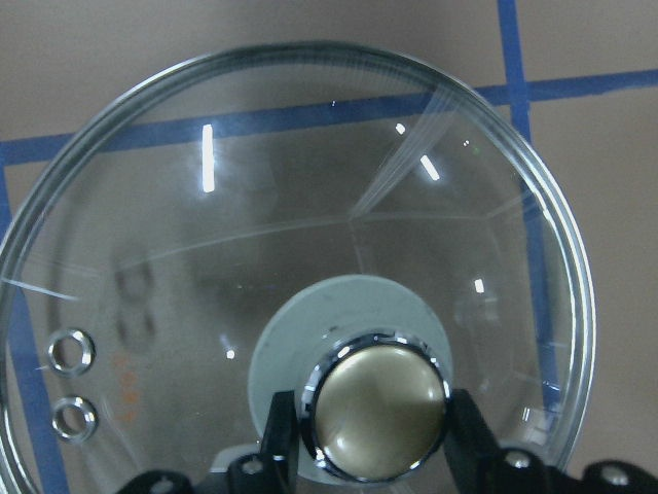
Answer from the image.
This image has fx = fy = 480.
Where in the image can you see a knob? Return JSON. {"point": [376, 407]}
